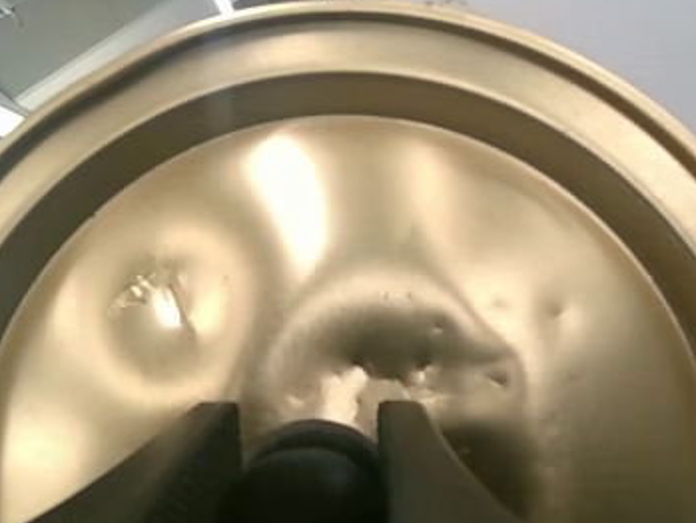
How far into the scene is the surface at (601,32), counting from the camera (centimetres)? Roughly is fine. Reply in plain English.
Along the camera's viewing axis, the surface at (601,32) is 42 centimetres out.
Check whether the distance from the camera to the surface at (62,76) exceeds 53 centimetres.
yep
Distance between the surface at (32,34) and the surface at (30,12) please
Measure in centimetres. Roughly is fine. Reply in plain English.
Taking depth into account, the surface at (32,34) and the surface at (30,12) are 3 centimetres apart.
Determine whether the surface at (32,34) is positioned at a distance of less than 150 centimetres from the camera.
yep
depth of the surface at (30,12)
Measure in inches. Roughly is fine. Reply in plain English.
The distance from the camera to the surface at (30,12) is 31 inches.
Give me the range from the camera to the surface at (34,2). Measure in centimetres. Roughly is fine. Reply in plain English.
From the lens, the surface at (34,2) is about 78 centimetres away.
